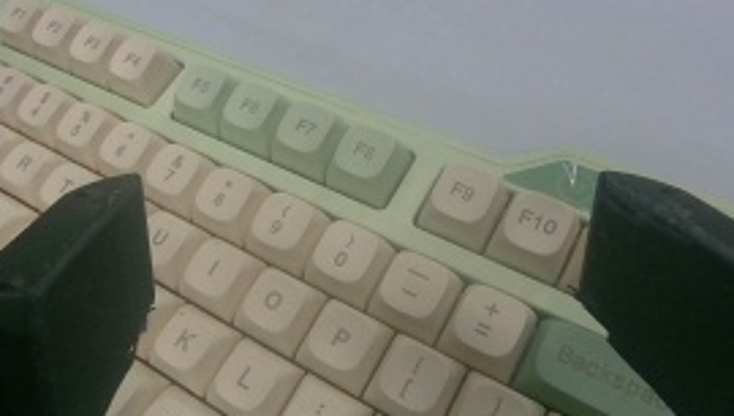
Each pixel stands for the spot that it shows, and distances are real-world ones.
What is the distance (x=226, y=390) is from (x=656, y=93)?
0.173m

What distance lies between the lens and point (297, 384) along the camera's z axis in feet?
0.449

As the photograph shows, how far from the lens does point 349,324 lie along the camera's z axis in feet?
0.457

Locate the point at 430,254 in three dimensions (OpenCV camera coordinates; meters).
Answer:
(0.016, 0.012, 0.151)

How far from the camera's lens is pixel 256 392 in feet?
0.436

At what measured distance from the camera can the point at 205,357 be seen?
0.453 ft

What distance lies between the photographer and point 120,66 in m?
0.184

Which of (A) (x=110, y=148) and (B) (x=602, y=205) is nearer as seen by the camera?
(B) (x=602, y=205)

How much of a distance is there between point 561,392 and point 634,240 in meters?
0.051

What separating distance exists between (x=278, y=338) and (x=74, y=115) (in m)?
0.098

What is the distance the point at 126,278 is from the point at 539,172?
0.365 feet

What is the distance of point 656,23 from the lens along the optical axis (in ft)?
0.750

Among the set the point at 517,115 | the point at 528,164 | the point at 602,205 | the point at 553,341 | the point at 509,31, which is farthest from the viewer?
the point at 509,31

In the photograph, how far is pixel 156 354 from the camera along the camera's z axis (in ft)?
0.459

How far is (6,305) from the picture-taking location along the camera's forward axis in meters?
0.062

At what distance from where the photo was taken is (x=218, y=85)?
0.174 meters

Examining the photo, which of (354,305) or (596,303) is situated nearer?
(596,303)

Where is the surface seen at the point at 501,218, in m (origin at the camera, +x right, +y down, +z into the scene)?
(0.033, 0.003, 0.147)

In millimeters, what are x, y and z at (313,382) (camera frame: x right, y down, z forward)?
(-12, 40, 135)

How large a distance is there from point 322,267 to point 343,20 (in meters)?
0.135

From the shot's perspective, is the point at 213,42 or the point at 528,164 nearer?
the point at 528,164

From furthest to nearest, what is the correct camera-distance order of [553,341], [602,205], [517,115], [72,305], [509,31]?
1. [509,31]
2. [517,115]
3. [553,341]
4. [602,205]
5. [72,305]
